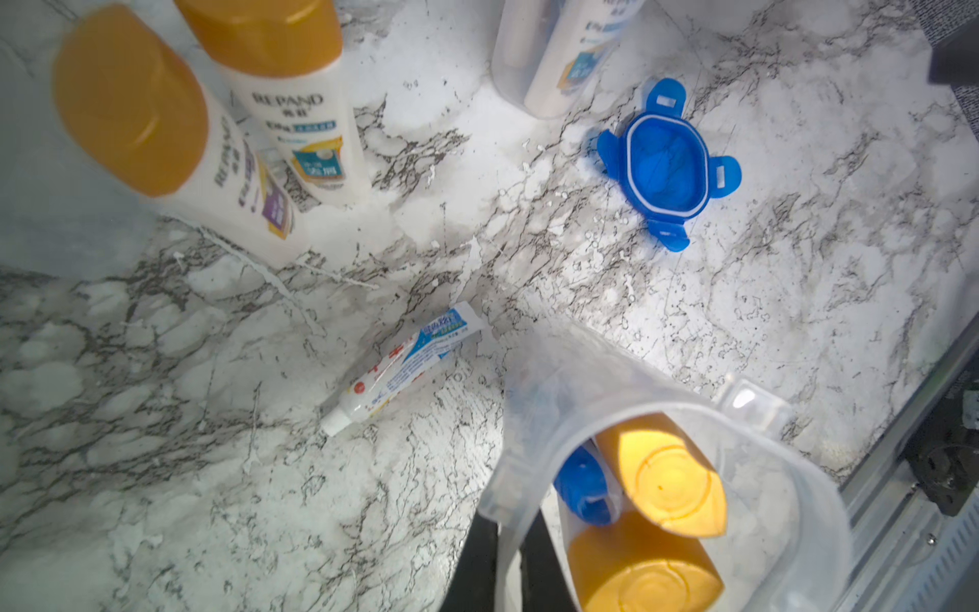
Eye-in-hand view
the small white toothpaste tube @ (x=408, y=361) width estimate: 2 cm
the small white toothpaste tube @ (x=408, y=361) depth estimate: 19 cm
